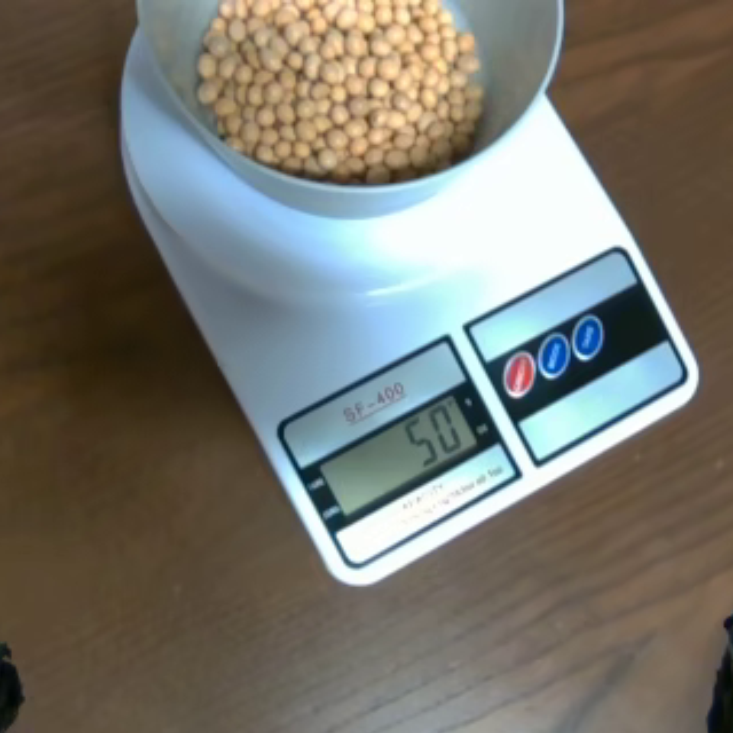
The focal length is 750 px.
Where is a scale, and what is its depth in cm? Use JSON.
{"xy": [443, 335], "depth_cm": 25.7}
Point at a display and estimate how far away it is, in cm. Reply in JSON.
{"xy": [422, 445], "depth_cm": 25.3}
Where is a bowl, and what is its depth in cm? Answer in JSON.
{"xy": [514, 76], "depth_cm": 23.0}
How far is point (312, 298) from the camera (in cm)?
24.2
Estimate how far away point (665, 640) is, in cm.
26.7
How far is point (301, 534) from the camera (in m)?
0.262
